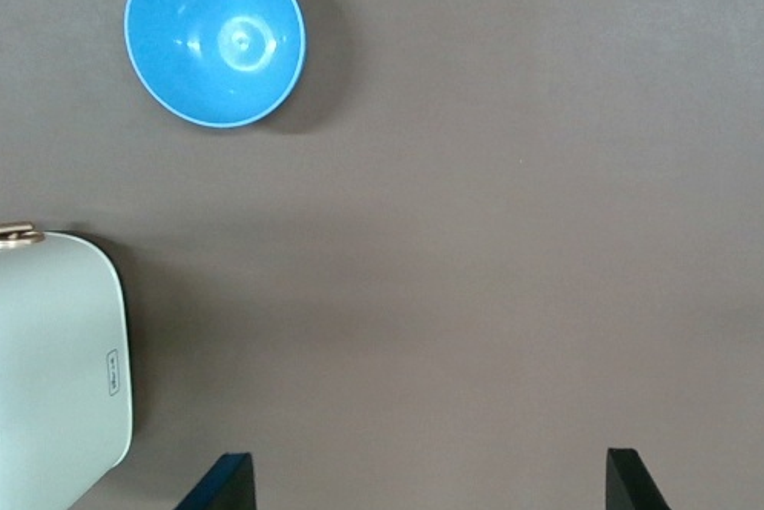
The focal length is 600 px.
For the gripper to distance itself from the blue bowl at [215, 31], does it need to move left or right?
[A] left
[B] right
B

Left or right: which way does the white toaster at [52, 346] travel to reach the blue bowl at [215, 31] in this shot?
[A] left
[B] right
B

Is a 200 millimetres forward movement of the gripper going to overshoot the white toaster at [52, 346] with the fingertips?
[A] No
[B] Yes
A

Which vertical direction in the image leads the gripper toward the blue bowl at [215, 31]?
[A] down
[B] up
B

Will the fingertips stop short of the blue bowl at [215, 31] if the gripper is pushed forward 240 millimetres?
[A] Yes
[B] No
A

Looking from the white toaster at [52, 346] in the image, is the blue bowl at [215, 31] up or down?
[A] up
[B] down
A

